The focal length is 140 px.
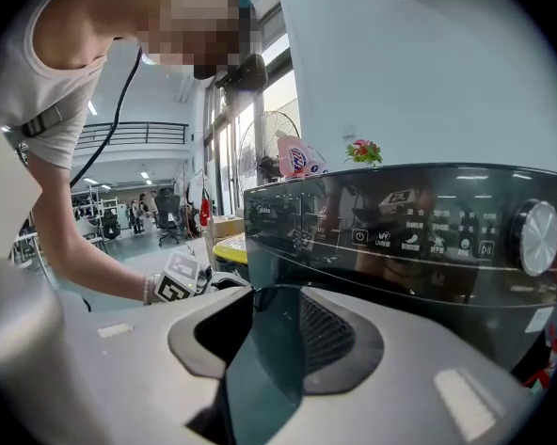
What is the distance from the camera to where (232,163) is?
7.889 feet

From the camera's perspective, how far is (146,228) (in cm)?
346.1

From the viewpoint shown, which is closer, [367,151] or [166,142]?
[367,151]

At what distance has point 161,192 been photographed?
213.2 centimetres

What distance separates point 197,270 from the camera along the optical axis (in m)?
0.231

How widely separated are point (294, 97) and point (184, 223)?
9.905 ft

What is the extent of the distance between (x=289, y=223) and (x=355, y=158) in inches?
14.42

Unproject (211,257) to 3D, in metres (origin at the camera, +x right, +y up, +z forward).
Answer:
(-0.675, -0.354, 1.323)

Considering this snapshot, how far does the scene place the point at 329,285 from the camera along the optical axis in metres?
0.187

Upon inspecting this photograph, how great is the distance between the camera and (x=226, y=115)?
2276mm

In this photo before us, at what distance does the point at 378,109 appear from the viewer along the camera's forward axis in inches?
23.53

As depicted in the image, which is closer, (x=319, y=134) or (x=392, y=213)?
(x=392, y=213)

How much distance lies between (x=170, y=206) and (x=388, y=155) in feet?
10.321

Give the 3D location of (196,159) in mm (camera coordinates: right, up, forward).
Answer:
(-2192, 1678, 3246)

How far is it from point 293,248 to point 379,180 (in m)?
0.160

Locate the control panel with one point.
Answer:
[419, 231]

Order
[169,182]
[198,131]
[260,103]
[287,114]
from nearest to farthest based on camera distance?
[287,114] < [260,103] < [198,131] < [169,182]

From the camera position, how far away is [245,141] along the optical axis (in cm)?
203.3
